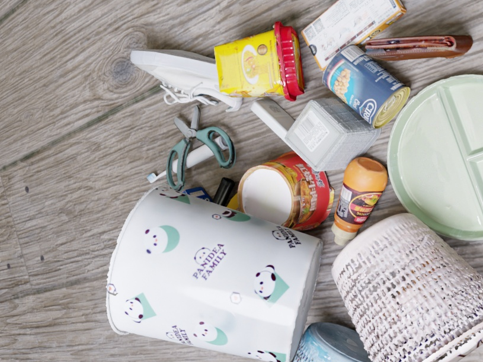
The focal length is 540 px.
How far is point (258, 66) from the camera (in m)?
0.799
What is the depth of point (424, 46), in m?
0.722
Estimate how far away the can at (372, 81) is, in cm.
80.2
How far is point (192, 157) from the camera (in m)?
1.037
